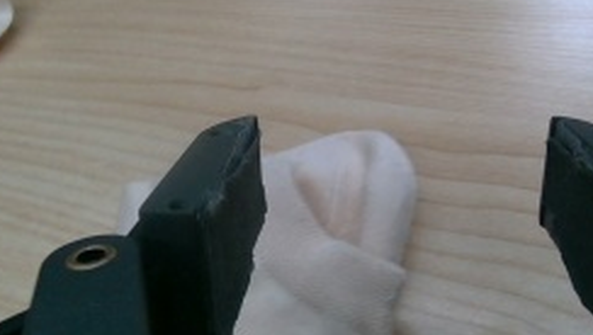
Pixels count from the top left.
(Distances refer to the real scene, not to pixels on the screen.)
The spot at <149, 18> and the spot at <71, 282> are 22.0 cm apart.
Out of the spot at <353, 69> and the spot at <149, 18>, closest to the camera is the spot at <353, 69>.
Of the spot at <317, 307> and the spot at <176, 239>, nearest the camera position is the spot at <176, 239>.
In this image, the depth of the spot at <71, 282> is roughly 6.6 cm.
